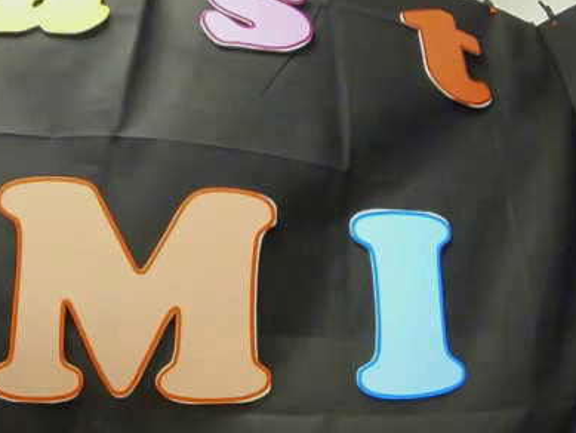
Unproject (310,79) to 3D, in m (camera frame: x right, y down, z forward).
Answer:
(0.045, -0.261, 0.775)

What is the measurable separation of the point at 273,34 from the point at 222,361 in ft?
2.025

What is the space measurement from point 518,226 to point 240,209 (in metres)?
0.492

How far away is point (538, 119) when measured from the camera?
0.910m

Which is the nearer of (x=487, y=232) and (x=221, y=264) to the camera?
(x=221, y=264)

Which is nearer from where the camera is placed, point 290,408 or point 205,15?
point 290,408

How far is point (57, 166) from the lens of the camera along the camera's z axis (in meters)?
0.608

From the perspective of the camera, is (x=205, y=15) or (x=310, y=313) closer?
(x=310, y=313)

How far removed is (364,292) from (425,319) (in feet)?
0.345

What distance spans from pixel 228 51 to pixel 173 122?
191mm

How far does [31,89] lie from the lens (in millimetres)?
637

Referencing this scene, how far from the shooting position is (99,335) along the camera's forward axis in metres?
0.551

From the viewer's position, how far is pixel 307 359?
2.002ft

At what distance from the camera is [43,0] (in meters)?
0.700

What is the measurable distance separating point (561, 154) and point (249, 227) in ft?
2.234

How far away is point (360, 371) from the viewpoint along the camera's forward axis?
0.619 metres

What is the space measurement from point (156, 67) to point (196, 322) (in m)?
0.454

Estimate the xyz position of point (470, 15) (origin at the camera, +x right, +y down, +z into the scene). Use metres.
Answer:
(0.458, -0.558, 1.004)

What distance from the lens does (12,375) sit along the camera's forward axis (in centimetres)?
49.8

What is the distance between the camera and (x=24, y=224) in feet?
1.862

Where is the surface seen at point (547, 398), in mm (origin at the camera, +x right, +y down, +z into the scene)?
(458, 315, 670)
